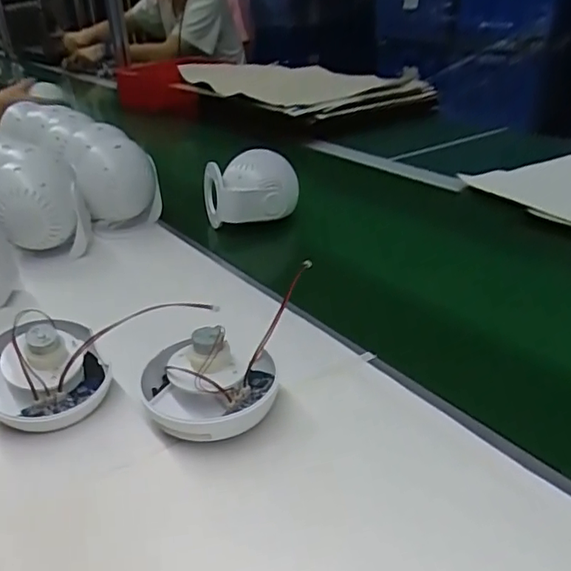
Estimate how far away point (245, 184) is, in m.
0.716
